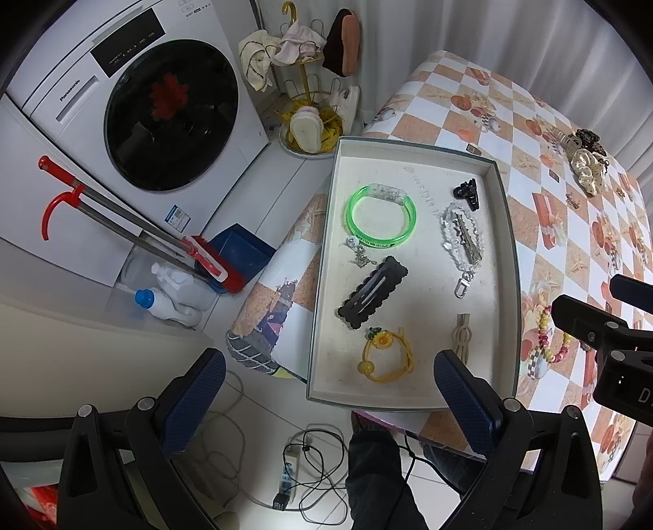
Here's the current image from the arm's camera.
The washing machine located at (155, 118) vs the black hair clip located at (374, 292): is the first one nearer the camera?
No.

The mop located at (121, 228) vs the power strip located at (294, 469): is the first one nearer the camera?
Yes.

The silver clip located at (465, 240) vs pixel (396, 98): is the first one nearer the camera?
Yes.

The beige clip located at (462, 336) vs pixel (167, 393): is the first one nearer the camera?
No.

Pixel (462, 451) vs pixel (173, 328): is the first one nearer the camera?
Yes.

